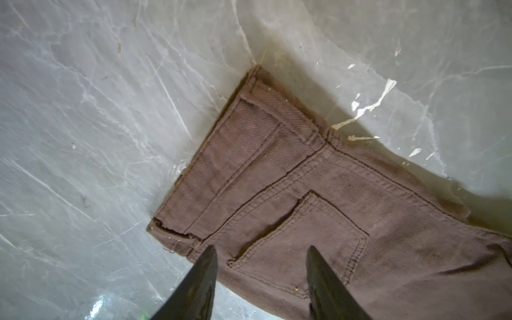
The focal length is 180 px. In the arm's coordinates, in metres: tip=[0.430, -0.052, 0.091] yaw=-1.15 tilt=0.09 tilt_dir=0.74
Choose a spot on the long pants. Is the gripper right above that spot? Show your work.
Long pants: at (276, 171)
Spot straight below the gripper: (259, 182)
Error right in the picture ~ 0.015 m
Error up in the picture ~ 0.011 m
Picture right, in the arm's axes = (cos(yaw), sin(yaw)) = (cos(-1.15), sin(-1.15)) = (0.408, -0.913)
Picture up, in the arm's axes = (-sin(yaw), cos(yaw)) = (0.913, 0.408)
Move = error right * picture right + error up * picture up = 0.015 * (0.408, -0.913) + 0.011 * (0.913, 0.408) = (0.016, -0.009) m
Goal = tip + move = (0.430, -0.052) + (0.016, -0.009) = (0.446, -0.061) m
Distance to move = sqrt(0.016**2 + (-0.009)**2) = 0.018 m
Lined up (within 0.02 m)? 0.018 < 0.02, so yes
